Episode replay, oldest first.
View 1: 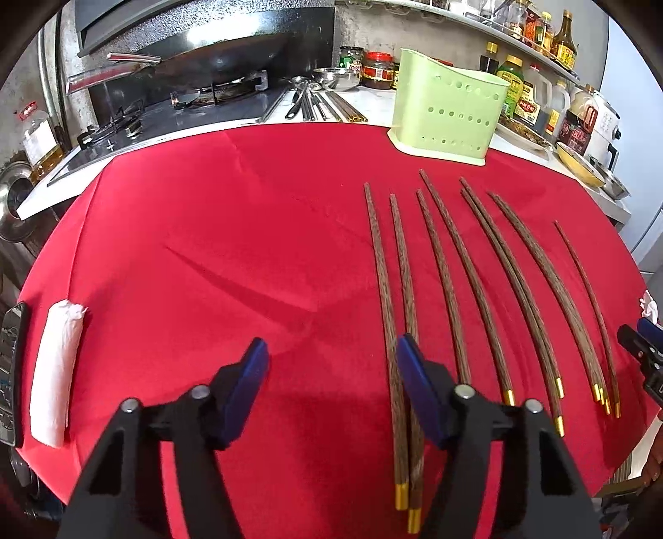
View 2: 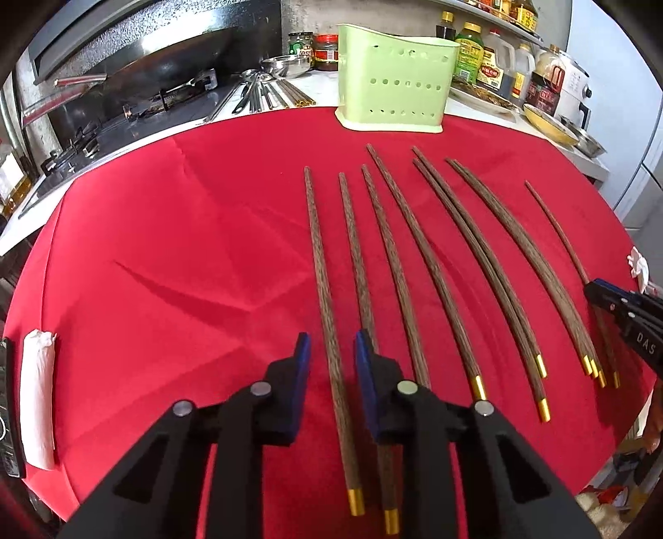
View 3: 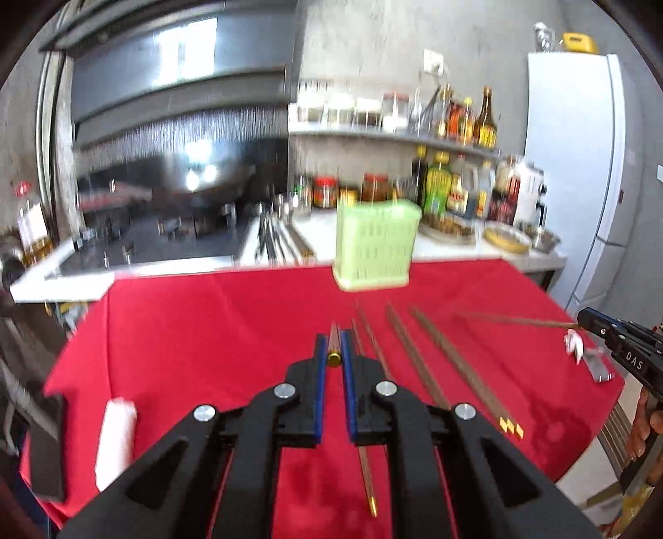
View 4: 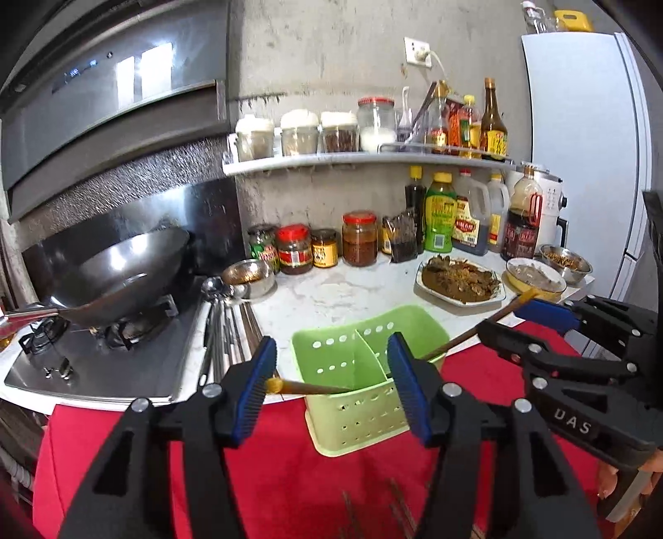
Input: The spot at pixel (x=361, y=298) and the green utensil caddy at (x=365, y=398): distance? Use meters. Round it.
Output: ~0.35 metres
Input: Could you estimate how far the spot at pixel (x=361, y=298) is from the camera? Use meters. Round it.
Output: ~0.54 metres
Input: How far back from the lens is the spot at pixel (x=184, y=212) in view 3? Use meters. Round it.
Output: ~0.54 metres
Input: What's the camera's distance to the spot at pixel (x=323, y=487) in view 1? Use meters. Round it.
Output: ~0.10 metres
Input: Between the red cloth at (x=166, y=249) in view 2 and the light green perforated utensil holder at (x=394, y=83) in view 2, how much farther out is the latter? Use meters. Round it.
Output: ~0.05 metres
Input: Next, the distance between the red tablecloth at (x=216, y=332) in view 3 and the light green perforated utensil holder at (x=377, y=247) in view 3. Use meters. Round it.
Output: ~0.29 metres
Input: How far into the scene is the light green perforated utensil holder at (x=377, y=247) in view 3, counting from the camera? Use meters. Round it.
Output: ~0.42 metres
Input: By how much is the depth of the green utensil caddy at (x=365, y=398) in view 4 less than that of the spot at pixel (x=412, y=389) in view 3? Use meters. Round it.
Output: 0.08 metres
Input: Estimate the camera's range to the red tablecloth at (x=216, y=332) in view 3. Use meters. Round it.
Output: ~0.34 metres
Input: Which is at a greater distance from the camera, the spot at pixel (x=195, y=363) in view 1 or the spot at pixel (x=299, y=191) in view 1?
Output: the spot at pixel (x=299, y=191) in view 1
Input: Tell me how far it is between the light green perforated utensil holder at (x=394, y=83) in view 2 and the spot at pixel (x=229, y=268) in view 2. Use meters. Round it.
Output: ~0.26 metres
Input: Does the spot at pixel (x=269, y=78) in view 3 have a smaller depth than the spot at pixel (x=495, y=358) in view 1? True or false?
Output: false
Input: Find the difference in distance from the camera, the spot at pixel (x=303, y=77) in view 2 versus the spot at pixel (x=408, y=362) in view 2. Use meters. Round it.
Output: ~0.35 metres
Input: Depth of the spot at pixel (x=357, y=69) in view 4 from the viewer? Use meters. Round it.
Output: ~0.49 metres
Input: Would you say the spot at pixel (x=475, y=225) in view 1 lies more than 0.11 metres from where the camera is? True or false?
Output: true
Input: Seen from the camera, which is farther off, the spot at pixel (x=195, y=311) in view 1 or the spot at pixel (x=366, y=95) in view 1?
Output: the spot at pixel (x=366, y=95) in view 1
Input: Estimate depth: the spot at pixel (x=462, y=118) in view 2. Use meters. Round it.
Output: ~0.33 metres
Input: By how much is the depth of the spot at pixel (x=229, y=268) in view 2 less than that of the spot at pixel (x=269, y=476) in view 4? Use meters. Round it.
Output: 0.06 metres
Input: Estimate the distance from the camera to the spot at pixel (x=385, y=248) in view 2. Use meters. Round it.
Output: ~0.17 metres
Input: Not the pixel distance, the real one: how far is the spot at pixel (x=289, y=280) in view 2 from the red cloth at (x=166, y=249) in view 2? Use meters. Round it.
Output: ~0.11 metres
